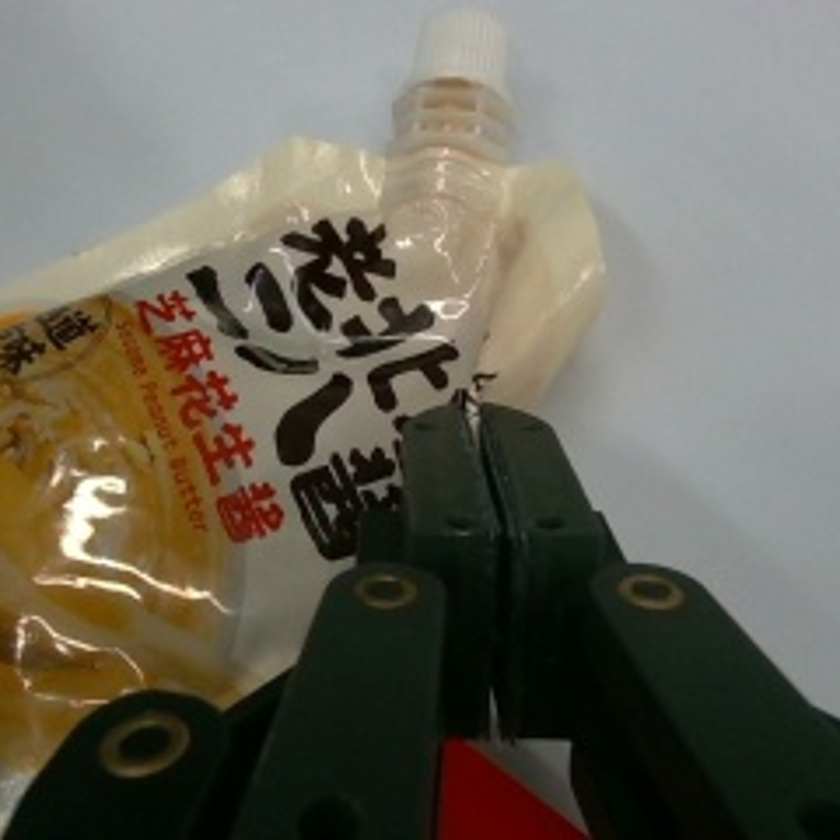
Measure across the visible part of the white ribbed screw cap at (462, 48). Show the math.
Actual size ≈ 1.4 cm
Opposite edges: (421, 41), (507, 57)
Size in pixels = √((507 - 421)² + (57 - 41)²) = 87 px
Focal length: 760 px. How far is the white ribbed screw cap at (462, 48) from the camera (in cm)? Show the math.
Distance from the camera = focal length · actual size / size in pixels = 760 · 1.4 / 87 = 12.2 cm
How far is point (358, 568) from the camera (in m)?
0.076
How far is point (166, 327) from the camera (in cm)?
11.7
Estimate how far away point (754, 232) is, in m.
0.134
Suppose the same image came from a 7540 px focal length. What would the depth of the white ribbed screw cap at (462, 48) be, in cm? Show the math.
Distance from the camera = focal length · actual size / size in pixels = 7540 · 1.4 / 87 = 121.3 cm
